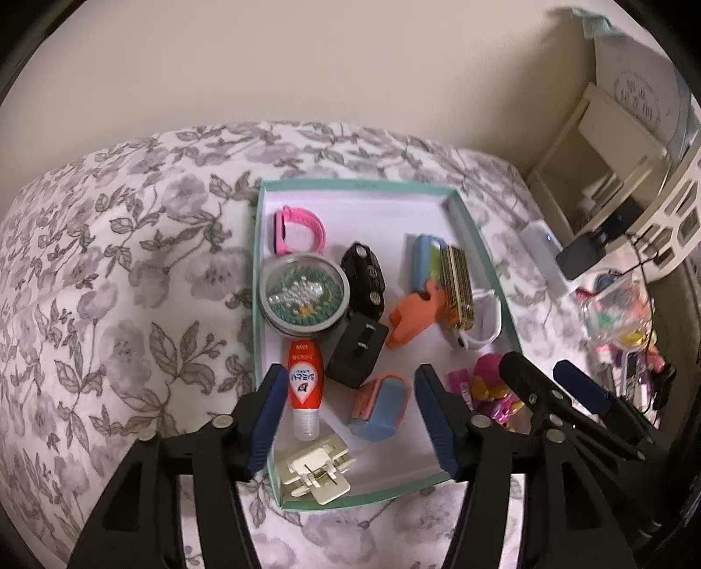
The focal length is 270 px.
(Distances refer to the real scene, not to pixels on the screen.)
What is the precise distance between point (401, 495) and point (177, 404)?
18.9cm

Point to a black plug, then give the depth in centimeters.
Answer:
[357,355], 16.9 centimeters

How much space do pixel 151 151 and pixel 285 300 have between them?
0.38 m

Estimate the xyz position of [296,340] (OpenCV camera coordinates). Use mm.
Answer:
(-40, 30, 199)

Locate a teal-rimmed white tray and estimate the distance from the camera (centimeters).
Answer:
(478, 245), 27.3 centimeters

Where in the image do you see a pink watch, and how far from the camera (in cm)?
(298, 230), 26.5 cm

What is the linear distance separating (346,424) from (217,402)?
0.10 meters

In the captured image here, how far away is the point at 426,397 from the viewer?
0.336ft

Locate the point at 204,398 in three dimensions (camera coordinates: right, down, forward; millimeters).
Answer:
(-118, 79, 186)

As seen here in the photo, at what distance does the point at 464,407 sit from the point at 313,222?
8.75 inches

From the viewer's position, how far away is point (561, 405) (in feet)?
0.28

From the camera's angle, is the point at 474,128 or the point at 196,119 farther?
the point at 474,128

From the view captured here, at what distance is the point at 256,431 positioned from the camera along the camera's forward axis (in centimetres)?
7.7

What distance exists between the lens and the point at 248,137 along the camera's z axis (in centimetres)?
33.0

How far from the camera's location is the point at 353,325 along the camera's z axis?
0.583 ft

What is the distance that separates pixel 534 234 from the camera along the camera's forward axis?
30.7 cm

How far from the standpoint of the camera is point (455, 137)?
0.42 meters

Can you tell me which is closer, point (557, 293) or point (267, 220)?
point (267, 220)

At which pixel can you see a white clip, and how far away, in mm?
(318, 475), 140 mm

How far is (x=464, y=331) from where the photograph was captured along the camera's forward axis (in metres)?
0.23

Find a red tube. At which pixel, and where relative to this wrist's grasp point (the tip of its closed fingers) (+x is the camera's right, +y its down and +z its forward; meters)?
(303, 385), offset (-0.033, 0.026, 0.054)

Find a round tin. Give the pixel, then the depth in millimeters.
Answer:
(305, 296), 206 millimeters

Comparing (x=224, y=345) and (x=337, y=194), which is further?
(x=337, y=194)
